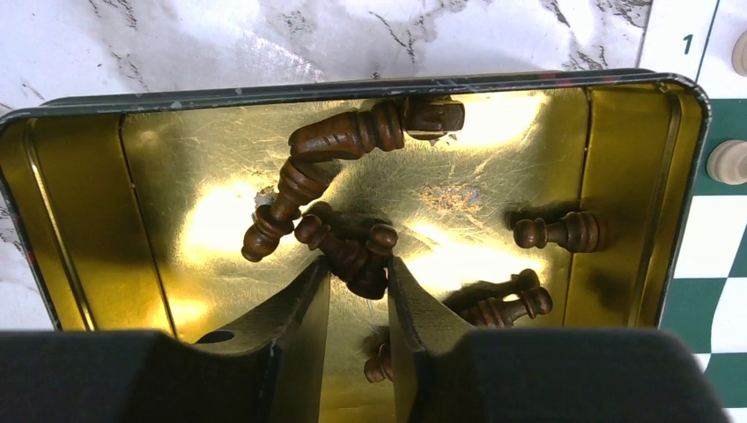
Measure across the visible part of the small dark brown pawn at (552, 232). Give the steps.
Real size ~ 2.9 cm
Edge pixels: (514, 232), (599, 232)
Apparent size = 599 - 514 = 85 px
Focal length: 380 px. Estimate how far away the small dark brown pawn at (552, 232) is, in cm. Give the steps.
Depth = focal length * real size / apparent size = 380 * 2.9 / 85 = 13.0 cm
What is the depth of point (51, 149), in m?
0.104
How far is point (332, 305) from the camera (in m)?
0.162
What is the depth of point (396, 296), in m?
0.102
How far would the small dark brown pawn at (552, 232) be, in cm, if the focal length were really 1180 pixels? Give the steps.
Depth = focal length * real size / apparent size = 1180 * 2.9 / 85 = 40.3 cm
